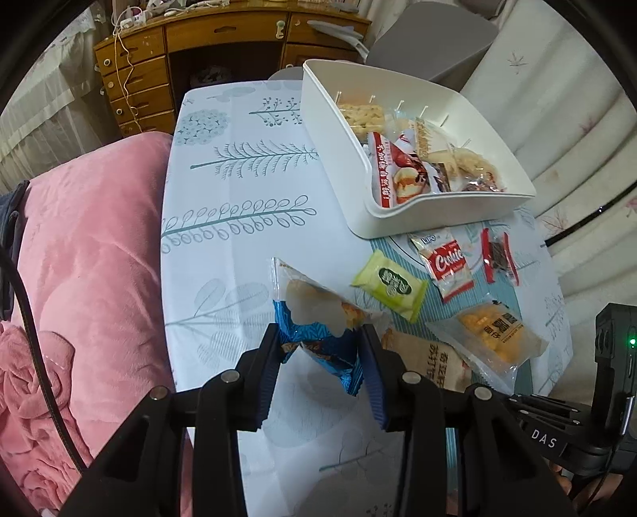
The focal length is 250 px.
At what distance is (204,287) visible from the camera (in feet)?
0.66

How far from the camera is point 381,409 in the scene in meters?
0.07

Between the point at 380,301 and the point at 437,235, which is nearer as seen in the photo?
the point at 380,301

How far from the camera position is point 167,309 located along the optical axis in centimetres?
18.7

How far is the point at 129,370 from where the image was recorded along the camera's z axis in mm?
268

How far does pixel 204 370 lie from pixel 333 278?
0.470ft

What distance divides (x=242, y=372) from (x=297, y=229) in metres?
0.18

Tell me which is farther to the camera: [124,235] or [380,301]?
[124,235]

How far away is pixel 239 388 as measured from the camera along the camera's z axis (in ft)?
0.24

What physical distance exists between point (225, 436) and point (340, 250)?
20.7 centimetres

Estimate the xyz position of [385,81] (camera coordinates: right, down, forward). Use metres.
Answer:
(0.105, -0.292, 0.286)

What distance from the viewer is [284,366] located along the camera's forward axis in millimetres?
193

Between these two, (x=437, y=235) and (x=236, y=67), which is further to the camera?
(x=236, y=67)

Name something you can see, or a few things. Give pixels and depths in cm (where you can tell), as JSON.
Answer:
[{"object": "table", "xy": [239, 191], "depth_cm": 24.2}, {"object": "blue-and-clear snack packet", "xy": [319, 318]}]

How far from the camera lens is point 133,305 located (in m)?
0.31

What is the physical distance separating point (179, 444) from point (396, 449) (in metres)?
0.21

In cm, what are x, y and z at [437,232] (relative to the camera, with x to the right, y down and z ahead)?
(14.3, -4.5, 26.5)

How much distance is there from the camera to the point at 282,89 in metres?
0.33
